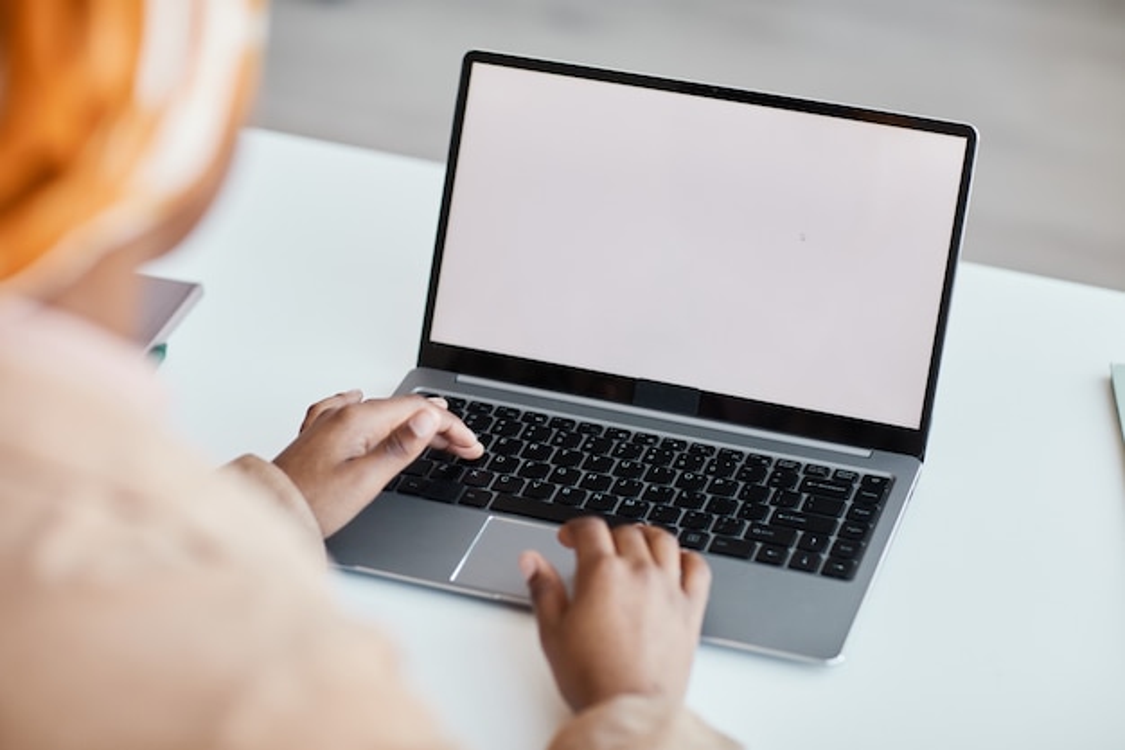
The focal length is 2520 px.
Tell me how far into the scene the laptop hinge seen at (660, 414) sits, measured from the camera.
Roughly 59.5 in.
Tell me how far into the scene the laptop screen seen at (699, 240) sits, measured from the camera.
Roughly 59.7 in.
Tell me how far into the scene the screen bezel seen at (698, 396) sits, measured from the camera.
Roughly 59.3 in.
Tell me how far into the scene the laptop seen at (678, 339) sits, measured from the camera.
Roughly 59.6 in.
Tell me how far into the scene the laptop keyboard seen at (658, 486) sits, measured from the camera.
Roughly 56.2 in.
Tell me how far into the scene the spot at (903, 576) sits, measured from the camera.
Roughly 54.0 in.
